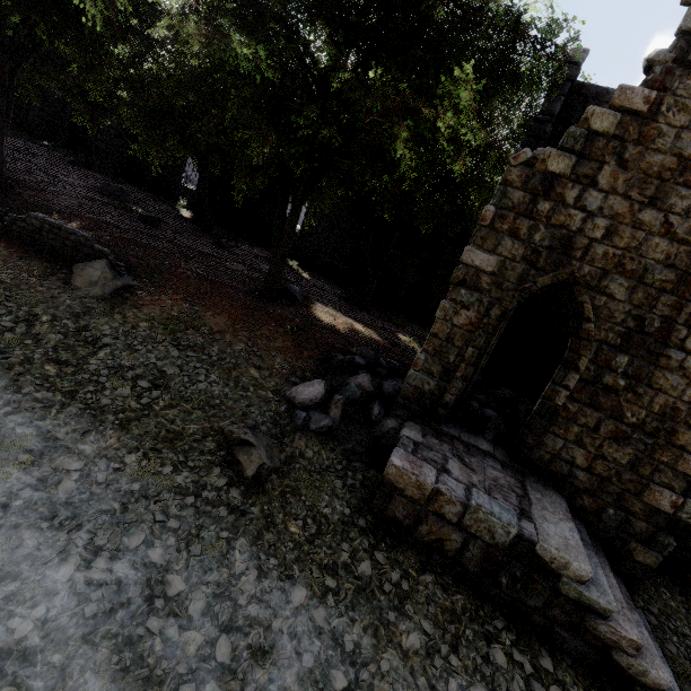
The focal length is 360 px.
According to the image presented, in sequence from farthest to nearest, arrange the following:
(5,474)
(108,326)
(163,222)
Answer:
(163,222)
(108,326)
(5,474)

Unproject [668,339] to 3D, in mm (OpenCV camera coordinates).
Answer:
(5938, -114, 6676)

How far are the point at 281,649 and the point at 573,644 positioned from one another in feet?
15.6

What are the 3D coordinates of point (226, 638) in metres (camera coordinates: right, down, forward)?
(-1.48, 3.63, 4.50)

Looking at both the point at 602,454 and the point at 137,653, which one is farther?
the point at 602,454

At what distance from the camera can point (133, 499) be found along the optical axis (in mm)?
5465

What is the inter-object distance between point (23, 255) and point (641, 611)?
1634 centimetres

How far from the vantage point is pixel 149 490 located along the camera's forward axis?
5669 mm

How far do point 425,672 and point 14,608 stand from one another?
5132mm

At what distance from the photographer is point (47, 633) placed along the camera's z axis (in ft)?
13.1

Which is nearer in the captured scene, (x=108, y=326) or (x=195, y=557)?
(x=195, y=557)

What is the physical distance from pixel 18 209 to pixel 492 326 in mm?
14308

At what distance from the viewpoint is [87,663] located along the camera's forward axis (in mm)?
3922

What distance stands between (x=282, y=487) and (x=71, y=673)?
3.38 m

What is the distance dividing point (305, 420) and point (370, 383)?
1.95 meters

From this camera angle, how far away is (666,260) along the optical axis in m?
6.48

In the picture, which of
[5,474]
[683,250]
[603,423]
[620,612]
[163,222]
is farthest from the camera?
[163,222]

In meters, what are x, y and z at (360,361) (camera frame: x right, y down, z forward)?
(0.42, 0.45, 10.00)

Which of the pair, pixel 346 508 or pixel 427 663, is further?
pixel 346 508

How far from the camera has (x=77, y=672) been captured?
3.84 meters

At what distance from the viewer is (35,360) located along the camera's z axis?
6.90 m

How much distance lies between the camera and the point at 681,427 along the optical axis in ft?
22.5

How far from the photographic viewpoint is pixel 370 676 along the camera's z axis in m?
4.74
